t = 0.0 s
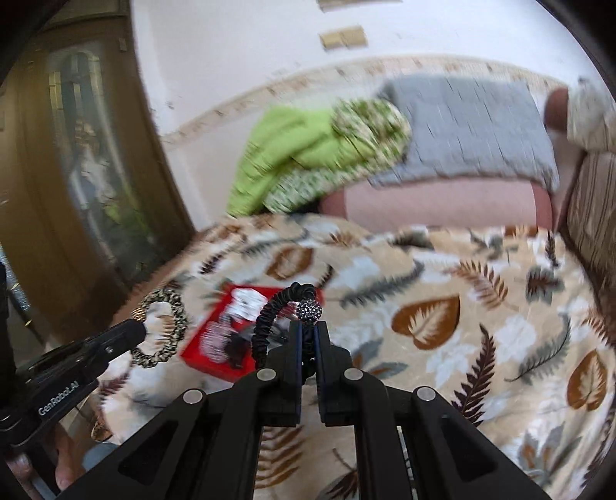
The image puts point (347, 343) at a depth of 405 mm.
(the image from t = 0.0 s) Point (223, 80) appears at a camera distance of 802 mm.
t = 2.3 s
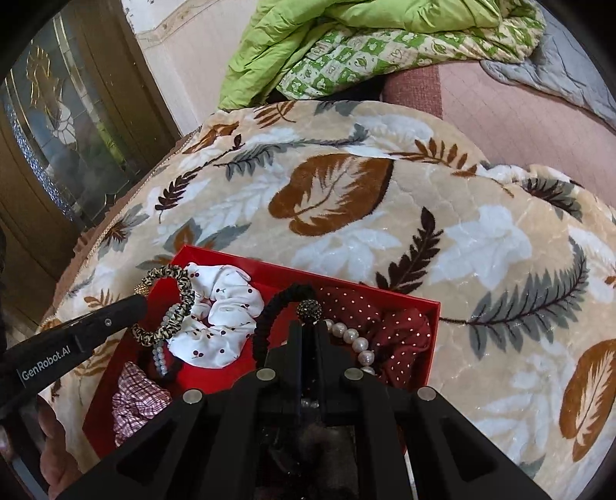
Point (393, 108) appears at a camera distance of 270 mm.
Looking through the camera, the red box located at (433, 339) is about 121 mm away.
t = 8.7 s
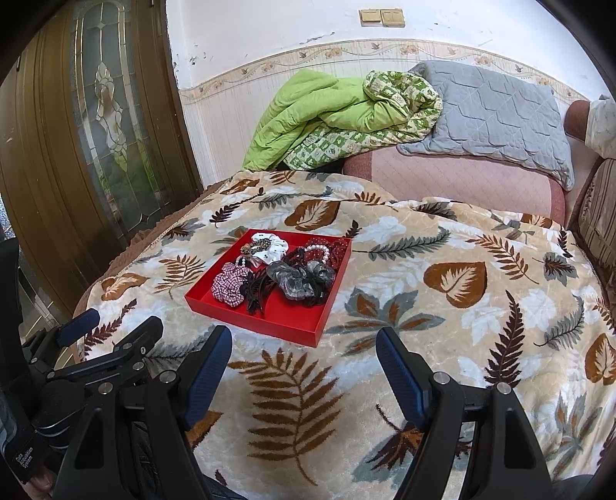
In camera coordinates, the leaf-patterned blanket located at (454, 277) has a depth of 380 mm.
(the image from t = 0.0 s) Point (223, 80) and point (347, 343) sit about 1173 mm from each other.
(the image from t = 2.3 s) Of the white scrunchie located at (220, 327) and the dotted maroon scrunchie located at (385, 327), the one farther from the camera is the white scrunchie.
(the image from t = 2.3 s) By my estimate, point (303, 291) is 139 mm from the camera.
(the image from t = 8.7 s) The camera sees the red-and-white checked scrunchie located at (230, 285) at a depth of 382 mm.
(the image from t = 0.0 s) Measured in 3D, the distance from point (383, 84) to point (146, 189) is 1194 mm.
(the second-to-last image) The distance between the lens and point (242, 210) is 290 mm.
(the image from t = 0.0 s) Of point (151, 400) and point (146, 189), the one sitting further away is point (146, 189).
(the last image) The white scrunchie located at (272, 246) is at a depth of 475 mm.
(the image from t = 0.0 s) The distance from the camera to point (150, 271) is 1050 mm.
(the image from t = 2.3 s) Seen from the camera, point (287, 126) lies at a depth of 373 mm.
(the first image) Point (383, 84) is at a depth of 639 mm.
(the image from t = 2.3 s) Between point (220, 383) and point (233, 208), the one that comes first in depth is point (220, 383).
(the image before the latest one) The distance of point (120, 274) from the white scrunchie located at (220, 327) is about 247 mm.
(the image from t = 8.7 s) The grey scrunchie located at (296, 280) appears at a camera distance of 353 mm.
